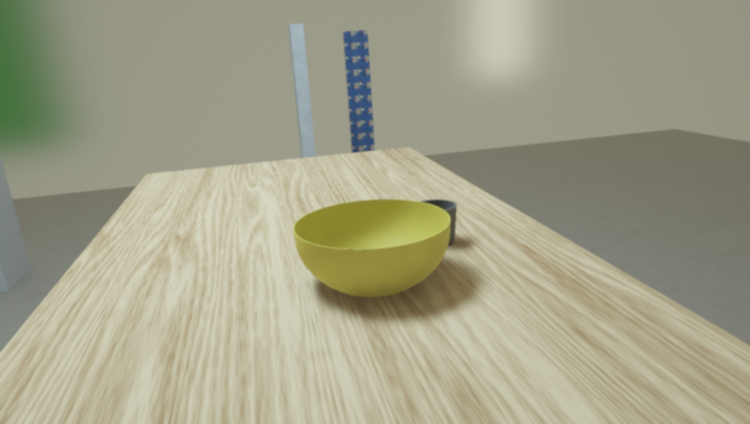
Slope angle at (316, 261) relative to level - 81°
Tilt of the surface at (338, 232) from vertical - 24°
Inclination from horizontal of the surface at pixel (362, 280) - 65°
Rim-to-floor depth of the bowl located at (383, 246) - 76 mm
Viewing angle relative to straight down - 73°
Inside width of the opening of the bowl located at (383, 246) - 203 mm
